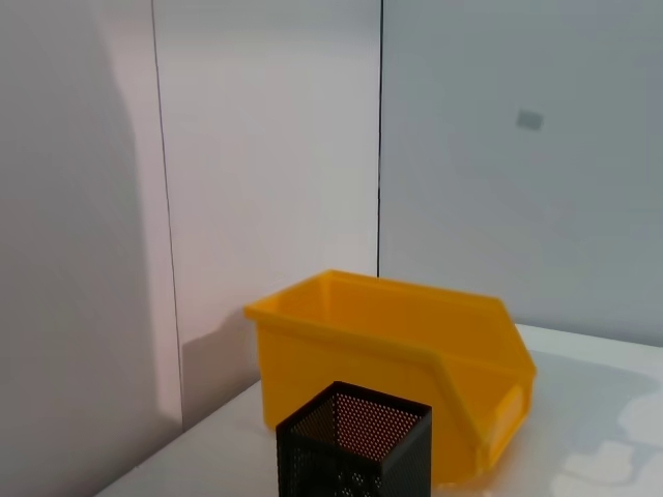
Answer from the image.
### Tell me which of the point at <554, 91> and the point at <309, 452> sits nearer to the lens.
point at <309, 452>

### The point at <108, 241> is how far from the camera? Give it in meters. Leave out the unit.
0.505

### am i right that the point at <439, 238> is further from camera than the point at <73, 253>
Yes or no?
Yes.

